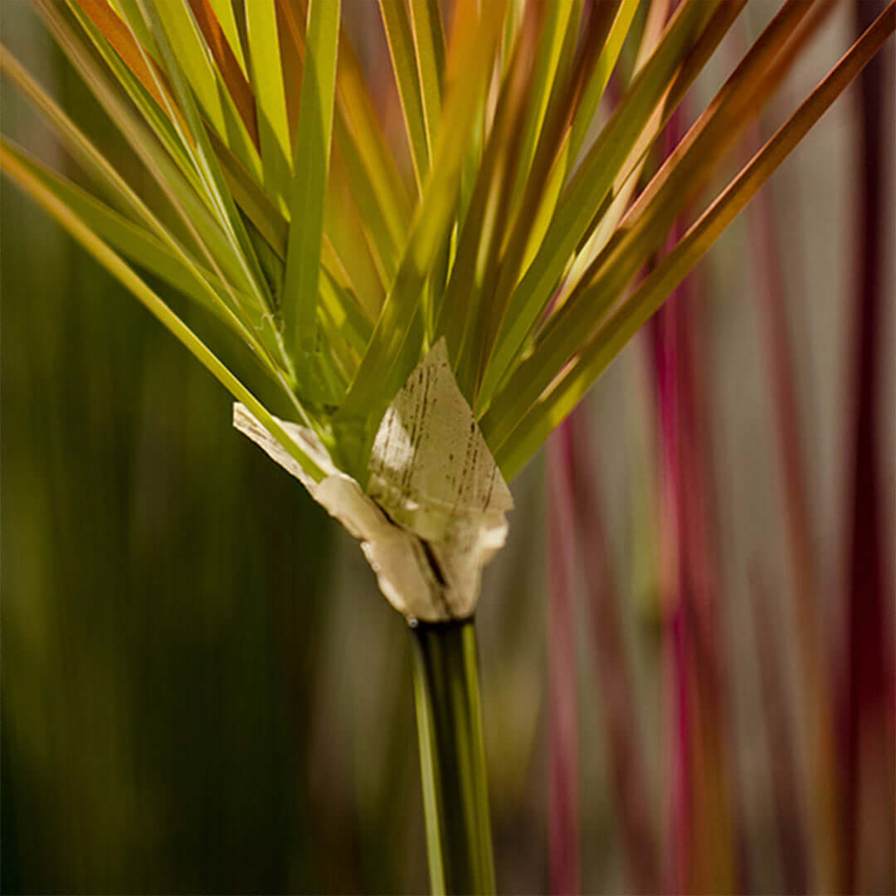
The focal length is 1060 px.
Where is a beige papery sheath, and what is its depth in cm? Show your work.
Pixel: (413, 493)
Endpoints: (381, 423), (474, 608)
Size in pixels = sqrt((474 - 381)^2 + (608 - 423)^2) = 207 px
Physical size ≈ 2.1 cm
Depth = focal length * physical size / size in pixels = 1060 * 2.1 / 207 = 10.8 cm
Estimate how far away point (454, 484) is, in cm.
10.4
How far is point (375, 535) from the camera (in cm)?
11.0
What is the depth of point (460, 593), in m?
0.11
